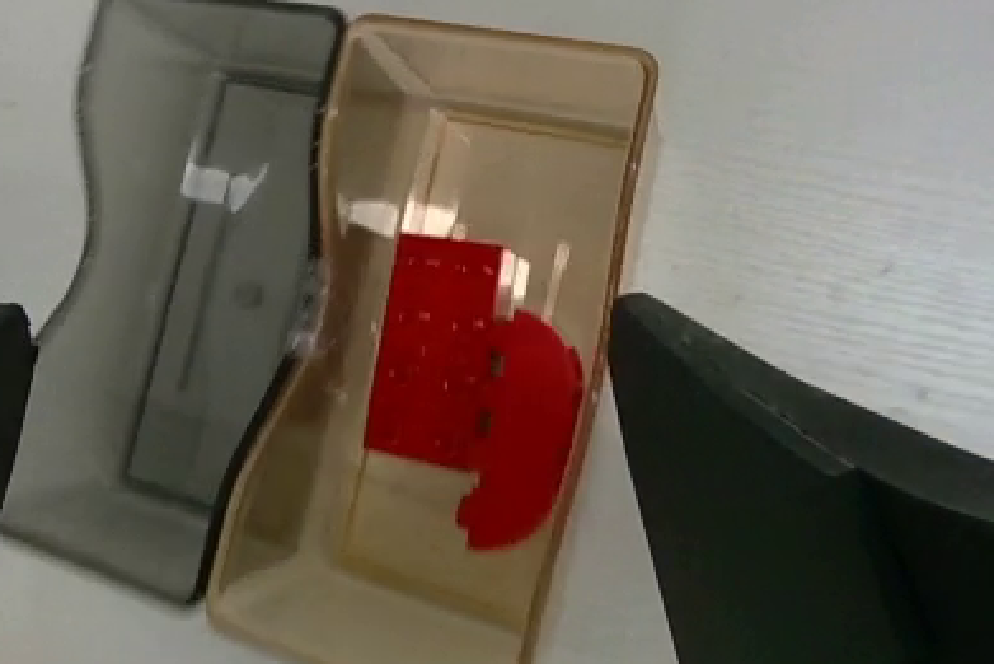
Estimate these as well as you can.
After going 1.7 inches forward, am I still short of the tan bin at (x=552, y=95)?
yes

